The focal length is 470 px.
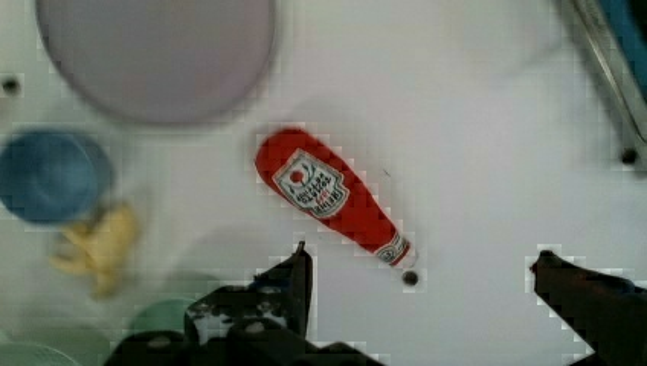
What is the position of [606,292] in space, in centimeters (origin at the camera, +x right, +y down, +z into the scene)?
(7.6, 3.1, 13.0)

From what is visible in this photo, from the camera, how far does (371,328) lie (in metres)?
0.486

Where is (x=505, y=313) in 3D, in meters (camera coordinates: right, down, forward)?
(0.182, 0.141, 0.490)

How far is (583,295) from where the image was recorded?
0.459 ft

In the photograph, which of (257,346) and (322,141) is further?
(322,141)

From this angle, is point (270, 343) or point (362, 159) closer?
point (270, 343)

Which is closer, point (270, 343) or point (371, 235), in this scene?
point (270, 343)

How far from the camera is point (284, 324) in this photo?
10.8 cm

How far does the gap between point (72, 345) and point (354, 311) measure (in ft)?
0.923

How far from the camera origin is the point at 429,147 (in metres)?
0.478

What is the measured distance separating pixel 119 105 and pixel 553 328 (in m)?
0.485

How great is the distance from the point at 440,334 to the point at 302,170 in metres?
0.225

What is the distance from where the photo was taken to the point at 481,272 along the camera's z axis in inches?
19.24

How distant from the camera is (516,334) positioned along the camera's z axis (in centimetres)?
49.0

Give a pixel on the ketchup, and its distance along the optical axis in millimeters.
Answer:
(331, 195), 441 millimeters

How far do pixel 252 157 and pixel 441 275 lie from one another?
0.228 meters

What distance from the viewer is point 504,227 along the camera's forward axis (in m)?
0.487

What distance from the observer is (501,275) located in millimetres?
490
